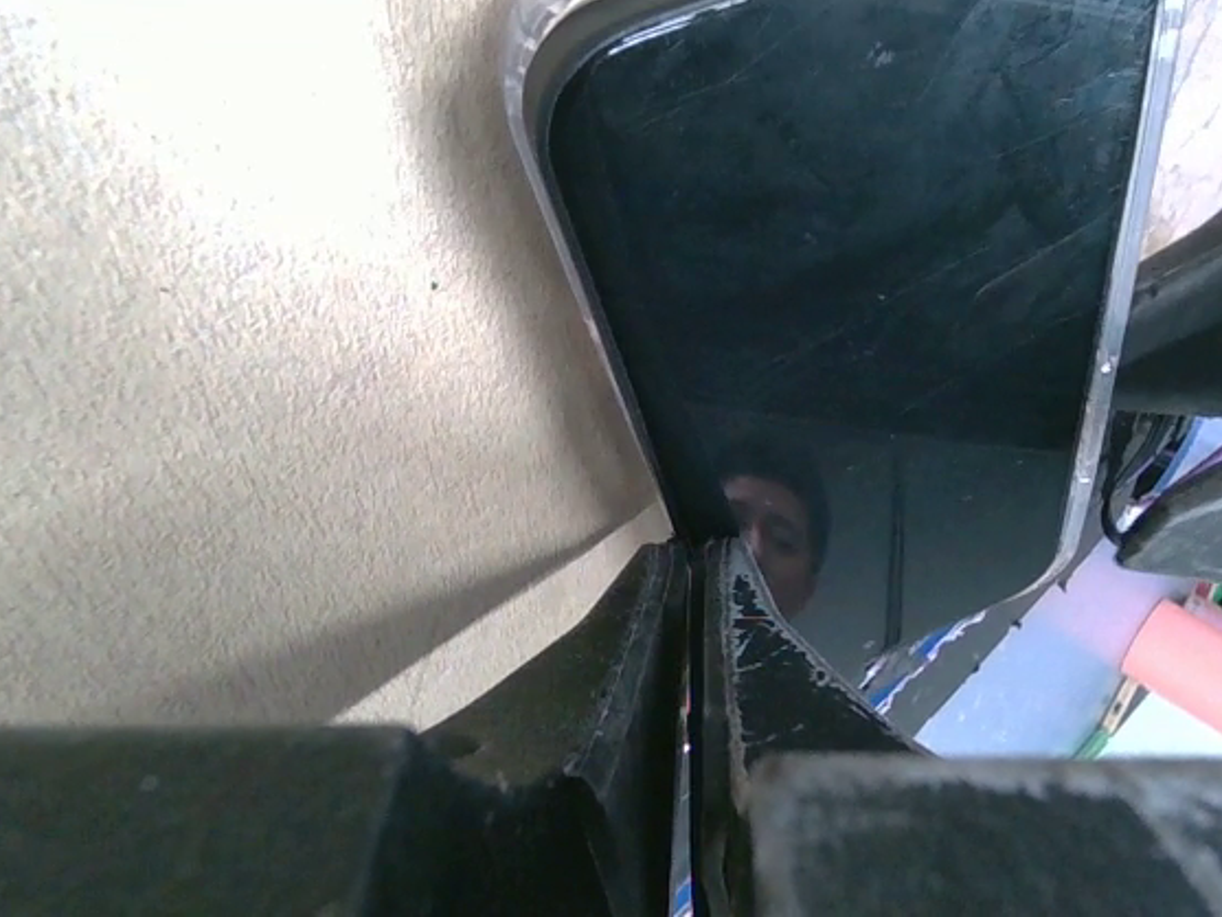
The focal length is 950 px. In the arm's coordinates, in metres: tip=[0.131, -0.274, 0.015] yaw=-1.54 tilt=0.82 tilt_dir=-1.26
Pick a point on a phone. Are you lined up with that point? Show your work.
Phone: pixel (843, 110)
Going straight down, the gripper lands at: (631, 512)
Error right in the image ≈ 0.011 m
Error up in the image ≈ 0.072 m
Image right, in the arm's axes = (cos(yaw), sin(yaw)) = (cos(-1.54), sin(-1.54)) = (0.031, -1.000)
Image up, in the arm's axes = (-sin(yaw), cos(yaw)) = (1.000, 0.031)
Move = error right × image right + error up × image up = 0.011 × (0.031, -1.000) + 0.072 × (1.000, 0.031) = (0.072, -0.009) m
New position = tip + move = (0.131, -0.274) + (0.072, -0.009) = (0.203, -0.283) m
Length of the move = √(0.072² + (-0.009)²) = 0.073 m
Lined up (within 0.02 m)? 0.073 ≥ 0.02, so no
